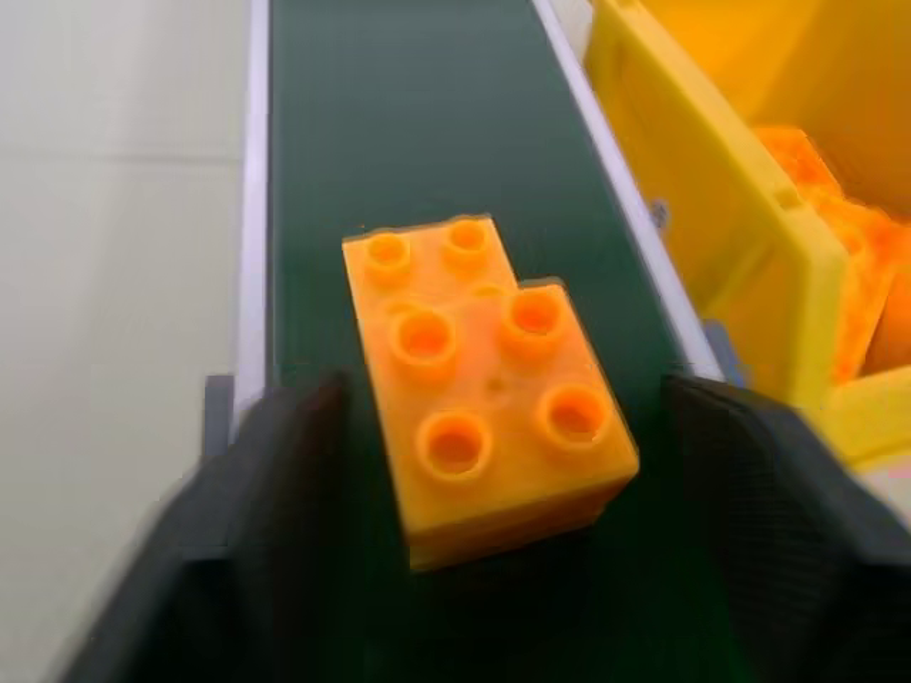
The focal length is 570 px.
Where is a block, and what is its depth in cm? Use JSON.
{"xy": [478, 413], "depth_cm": 8.5}
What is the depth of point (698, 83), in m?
0.149
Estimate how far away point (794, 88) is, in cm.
24.2
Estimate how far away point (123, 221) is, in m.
0.217
